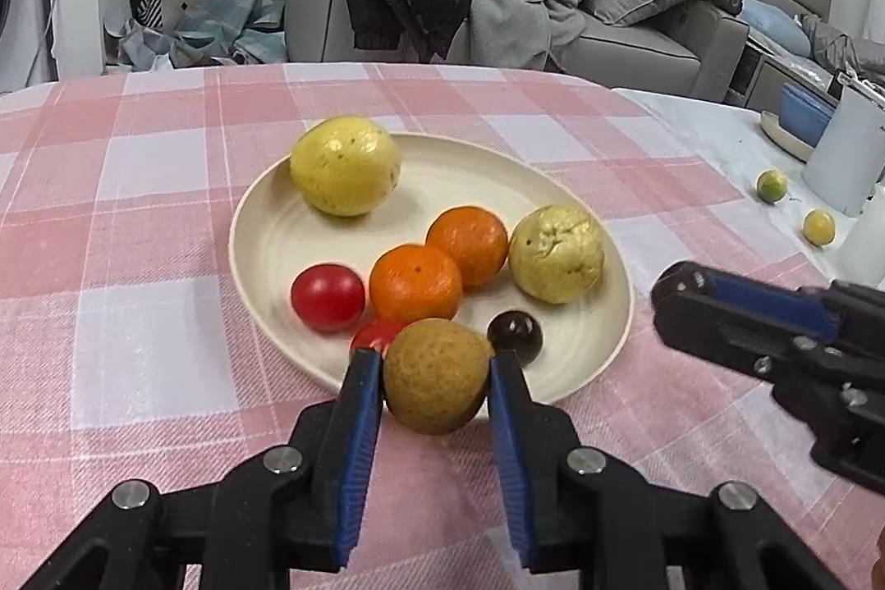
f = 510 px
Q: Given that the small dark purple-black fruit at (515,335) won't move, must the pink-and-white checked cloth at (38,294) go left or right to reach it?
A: right
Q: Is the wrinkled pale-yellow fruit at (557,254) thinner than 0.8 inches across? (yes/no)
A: No
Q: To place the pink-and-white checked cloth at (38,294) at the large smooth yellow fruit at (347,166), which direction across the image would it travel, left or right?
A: right
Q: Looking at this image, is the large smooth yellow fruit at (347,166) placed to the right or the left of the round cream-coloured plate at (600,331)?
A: left
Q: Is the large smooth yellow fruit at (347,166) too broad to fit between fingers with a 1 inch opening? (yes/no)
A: Yes
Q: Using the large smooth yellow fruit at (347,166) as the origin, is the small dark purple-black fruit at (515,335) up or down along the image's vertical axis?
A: down
